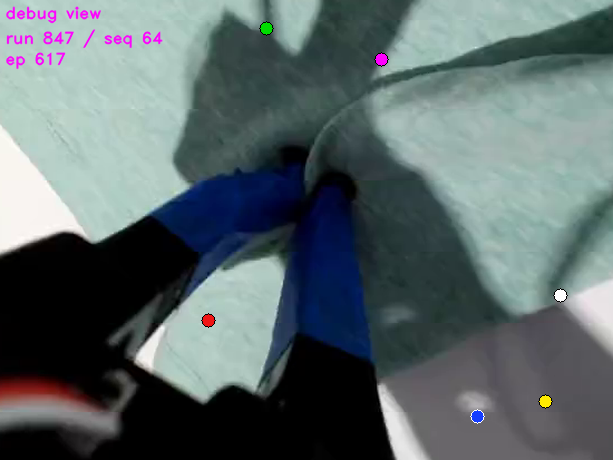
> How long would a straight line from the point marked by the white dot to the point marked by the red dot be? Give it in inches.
Around 4.7 in
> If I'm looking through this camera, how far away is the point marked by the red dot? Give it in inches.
Around 7.8 in
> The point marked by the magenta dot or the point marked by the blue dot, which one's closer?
The point marked by the magenta dot
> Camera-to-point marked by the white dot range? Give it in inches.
Around 5.0 in
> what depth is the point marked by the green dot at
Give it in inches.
Around 5.5 in
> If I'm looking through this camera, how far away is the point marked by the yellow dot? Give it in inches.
Around 5.8 in
